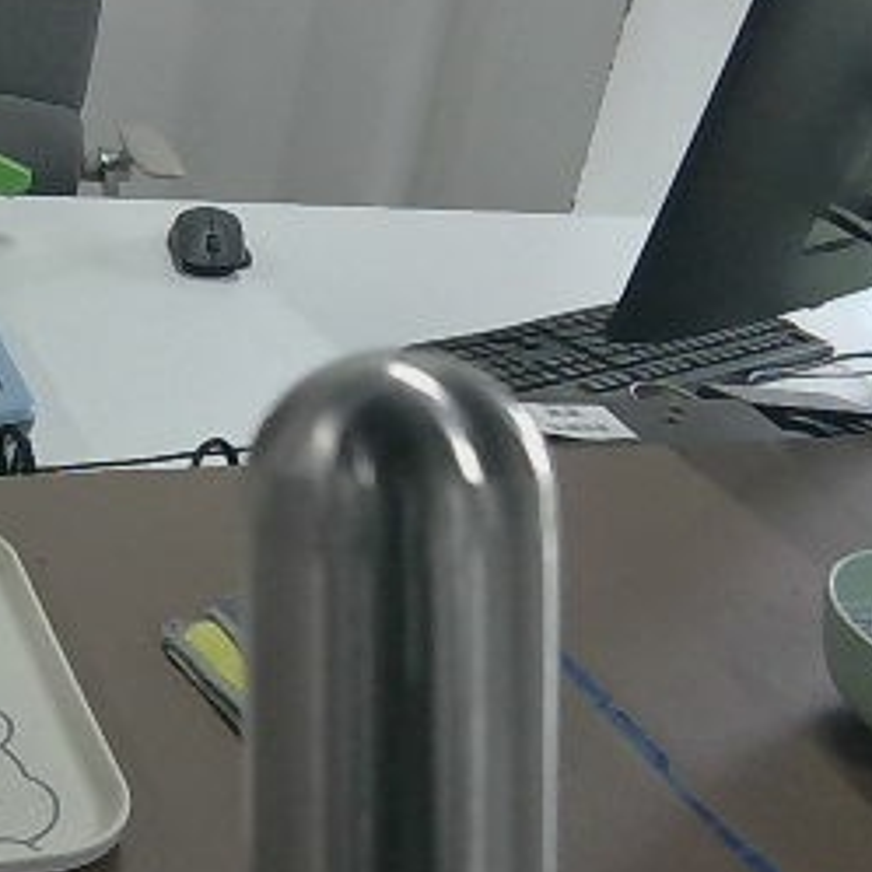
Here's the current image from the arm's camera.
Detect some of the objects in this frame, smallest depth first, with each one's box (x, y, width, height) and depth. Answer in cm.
1. black keyboard: [424, 305, 409, 91], 135.8 cm
2. black computer mouse: [168, 207, 84, 70], 143.4 cm

